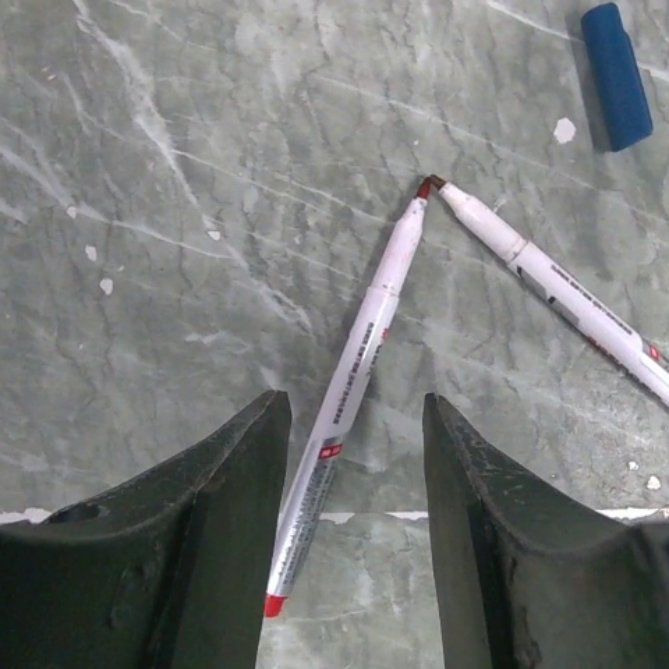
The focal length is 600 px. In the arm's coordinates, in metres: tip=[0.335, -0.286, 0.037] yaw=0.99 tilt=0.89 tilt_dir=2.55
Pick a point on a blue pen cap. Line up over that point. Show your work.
Blue pen cap: at (606, 38)
Where the gripper would land: (359, 398)
Gap right in the picture ≈ 0.070 m
Gap up in the picture ≈ 0.105 m
Picture right, in the arm's axes = (cos(yaw), sin(yaw)) = (cos(0.99), sin(0.99)) = (0.549, 0.836)
Picture up, in the arm's axes = (-sin(yaw), cos(yaw)) = (-0.836, 0.549)
Move = gap right · picture right + gap up · picture up = 0.070 · (0.549, 0.836) + 0.105 · (-0.836, 0.549) = (-0.049, 0.116) m
Goal = tip + move = (0.335, -0.286) + (-0.049, 0.116) = (0.286, -0.170) m
Distance to move = √((-0.049)² + 0.116²) = 0.126 m
Lined up already (within 0.02 m)? 0.126 ≥ 0.02, so no
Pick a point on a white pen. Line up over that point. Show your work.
White pen: at (581, 310)
Where the gripper would land: (359, 398)
Gap right in the picture ≈ 0.064 m
Gap up in the picture ≈ 0.026 m
Picture right, in the arm's axes = (cos(yaw), sin(yaw)) = (cos(0.99), sin(0.99)) = (0.549, 0.836)
Picture up, in the arm's axes = (-sin(yaw), cos(yaw)) = (-0.836, 0.549)
Move = gap right · picture right + gap up · picture up = 0.064 · (0.549, 0.836) + 0.026 · (-0.836, 0.549) = (0.013, 0.068) m
Goal = tip + move = (0.335, -0.286) + (0.013, 0.068) = (0.348, -0.218) m
Distance to move = √(0.013² + 0.068²) = 0.069 m
Lined up already (within 0.02 m)? 0.069 ≥ 0.02, so no
